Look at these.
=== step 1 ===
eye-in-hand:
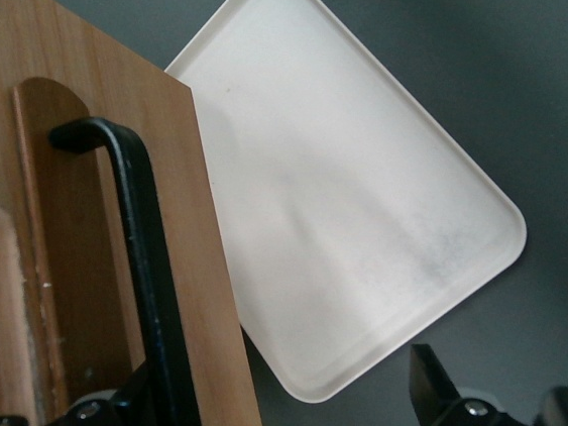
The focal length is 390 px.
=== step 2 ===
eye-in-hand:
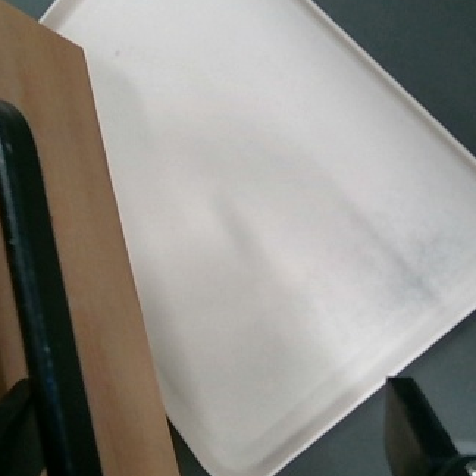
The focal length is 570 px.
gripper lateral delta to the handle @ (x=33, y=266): left 4.2cm
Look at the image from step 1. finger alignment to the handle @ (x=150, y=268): left 4.2cm, up 4.1cm
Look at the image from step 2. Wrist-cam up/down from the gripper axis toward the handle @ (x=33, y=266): up
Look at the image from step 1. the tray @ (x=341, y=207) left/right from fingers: right 3.4cm
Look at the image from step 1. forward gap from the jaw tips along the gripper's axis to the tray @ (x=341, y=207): 22.8cm
